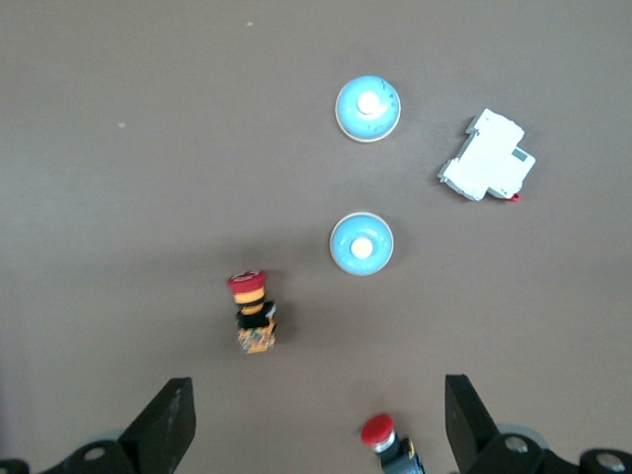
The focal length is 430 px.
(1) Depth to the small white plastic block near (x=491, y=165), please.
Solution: roughly 398mm
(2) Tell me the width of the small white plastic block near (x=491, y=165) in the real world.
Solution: roughly 64mm
